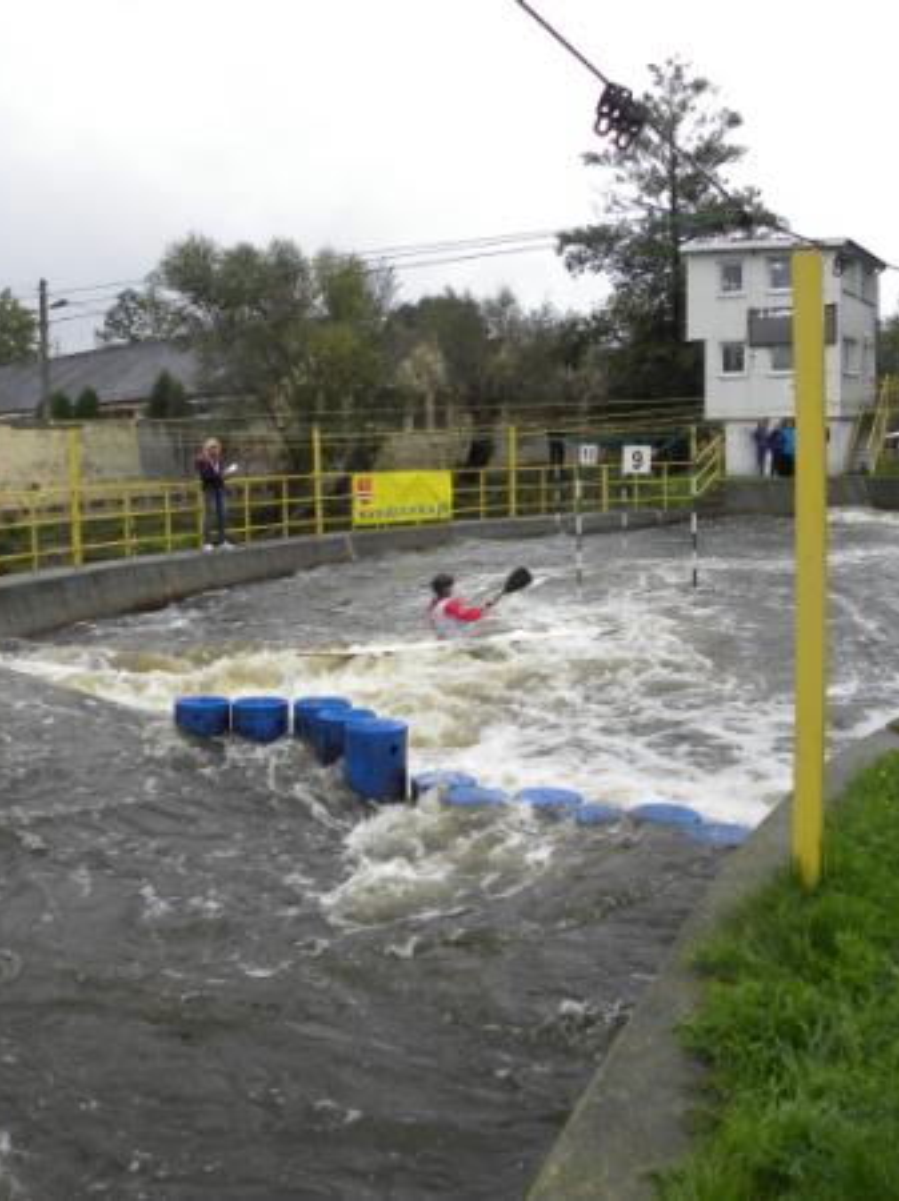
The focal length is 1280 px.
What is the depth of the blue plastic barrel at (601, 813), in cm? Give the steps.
Edge pixels: (575, 812), (621, 815)
Physical size ≈ 27.0 cm
Apparent size = √((621 − 575)² + (815 − 812)²) = 46 px
Distance = focal length × physical size ÷ apparent size = 1280 × 27.0 ÷ 46 = 751.3 cm
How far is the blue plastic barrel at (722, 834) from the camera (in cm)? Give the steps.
Edge pixels: (689, 831), (747, 837)
Physical size ≈ 32.0 cm
Apparent size = √((747 − 689)² + (837 − 831)²) = 58 px
Distance = focal length × physical size ÷ apparent size = 1280 × 32.0 ÷ 58 = 706.2 cm
